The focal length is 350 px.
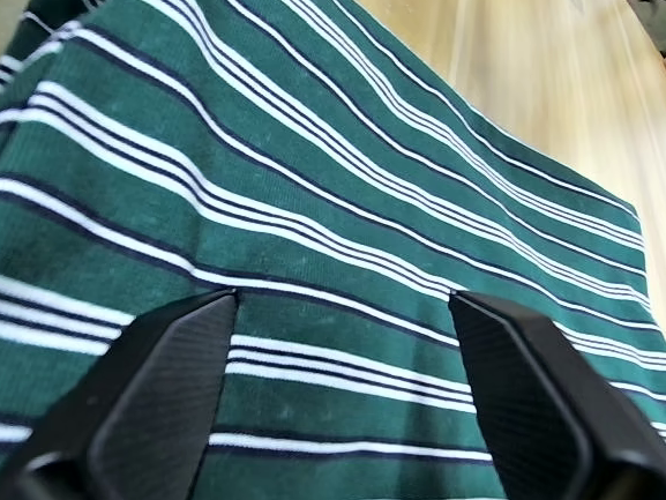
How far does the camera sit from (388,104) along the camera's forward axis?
0.16m

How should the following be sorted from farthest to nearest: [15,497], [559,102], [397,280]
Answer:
[559,102] > [397,280] > [15,497]

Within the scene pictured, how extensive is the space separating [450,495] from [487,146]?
0.561 ft

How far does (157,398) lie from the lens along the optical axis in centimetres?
6.2

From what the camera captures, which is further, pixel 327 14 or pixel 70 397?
pixel 327 14

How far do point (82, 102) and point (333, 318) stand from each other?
8.6cm

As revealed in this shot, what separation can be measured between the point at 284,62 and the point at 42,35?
0.07 metres

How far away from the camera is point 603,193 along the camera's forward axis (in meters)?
0.24

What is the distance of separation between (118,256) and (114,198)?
0.048 ft

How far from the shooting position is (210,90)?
11.2 cm

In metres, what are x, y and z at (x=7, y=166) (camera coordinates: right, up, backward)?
(-0.068, 0.017, -0.075)

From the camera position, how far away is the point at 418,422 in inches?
4.41

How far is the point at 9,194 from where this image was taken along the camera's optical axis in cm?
7.4

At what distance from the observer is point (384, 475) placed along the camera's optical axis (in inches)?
3.99

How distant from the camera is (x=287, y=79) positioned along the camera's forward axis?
132 mm

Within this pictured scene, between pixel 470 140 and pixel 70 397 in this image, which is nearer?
pixel 70 397

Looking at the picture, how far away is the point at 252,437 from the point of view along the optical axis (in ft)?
0.29

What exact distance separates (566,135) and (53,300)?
0.31m

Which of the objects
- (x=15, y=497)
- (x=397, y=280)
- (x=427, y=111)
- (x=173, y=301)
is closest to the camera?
(x=15, y=497)

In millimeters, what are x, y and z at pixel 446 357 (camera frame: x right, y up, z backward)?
(42, -40, -126)

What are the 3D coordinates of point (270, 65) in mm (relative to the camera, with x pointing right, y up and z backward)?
(-22, 66, -129)

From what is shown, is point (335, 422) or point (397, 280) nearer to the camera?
point (335, 422)

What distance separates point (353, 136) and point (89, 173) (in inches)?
3.61
